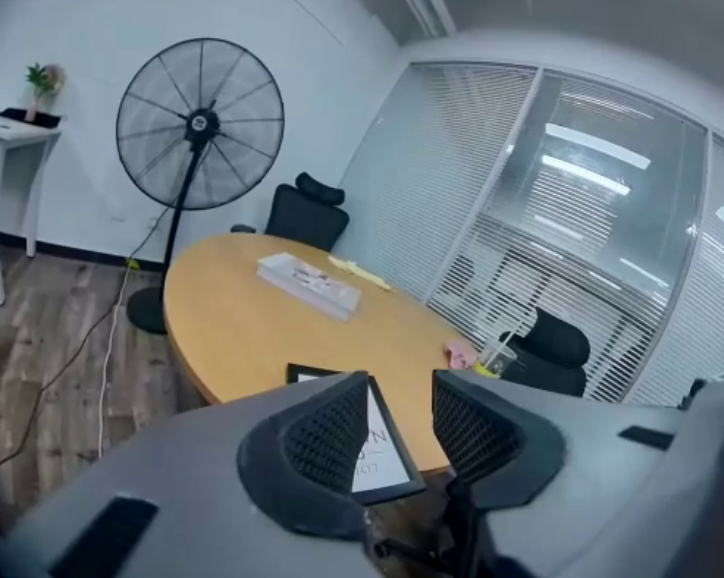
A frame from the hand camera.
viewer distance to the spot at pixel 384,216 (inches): 53.3
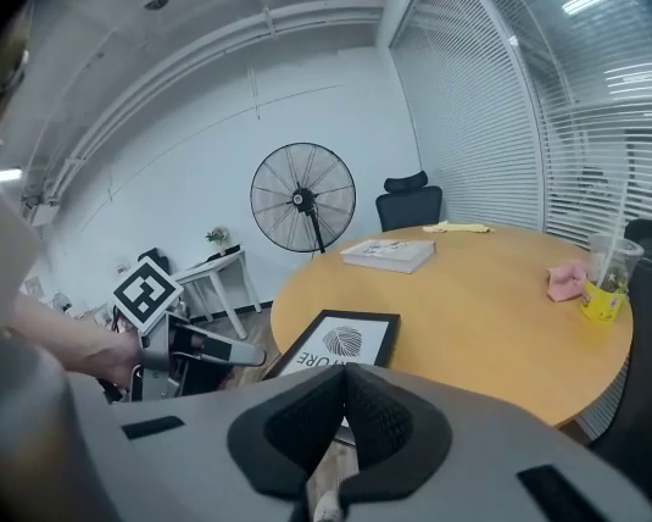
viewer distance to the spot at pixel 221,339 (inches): 7.7
